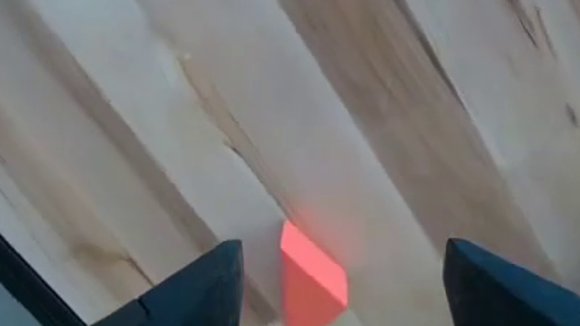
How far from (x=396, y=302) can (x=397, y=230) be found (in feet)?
0.137

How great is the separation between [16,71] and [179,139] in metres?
0.077

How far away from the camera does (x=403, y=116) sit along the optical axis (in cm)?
20.8

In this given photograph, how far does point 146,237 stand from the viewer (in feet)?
0.780

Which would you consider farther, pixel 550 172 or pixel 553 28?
pixel 550 172

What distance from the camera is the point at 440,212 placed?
222 millimetres

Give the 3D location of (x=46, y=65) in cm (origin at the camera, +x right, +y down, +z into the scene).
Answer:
(-10.7, -4.3, 21.1)

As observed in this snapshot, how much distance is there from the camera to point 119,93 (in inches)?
8.40

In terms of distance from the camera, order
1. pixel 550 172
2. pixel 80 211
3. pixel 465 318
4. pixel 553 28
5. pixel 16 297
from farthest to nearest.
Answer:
pixel 16 297, pixel 80 211, pixel 550 172, pixel 553 28, pixel 465 318

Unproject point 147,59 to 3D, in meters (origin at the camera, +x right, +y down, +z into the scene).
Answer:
(-0.061, -0.045, 0.207)

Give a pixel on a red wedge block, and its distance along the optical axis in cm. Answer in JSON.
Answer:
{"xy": [310, 287], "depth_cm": 20.8}

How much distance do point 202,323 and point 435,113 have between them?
159 mm

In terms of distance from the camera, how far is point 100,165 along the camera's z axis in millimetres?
226

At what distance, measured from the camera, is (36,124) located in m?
0.221

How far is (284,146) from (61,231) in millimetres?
124

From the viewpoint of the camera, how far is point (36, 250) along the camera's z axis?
9.65 inches

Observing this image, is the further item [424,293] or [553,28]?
[424,293]

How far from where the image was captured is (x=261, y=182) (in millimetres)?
223
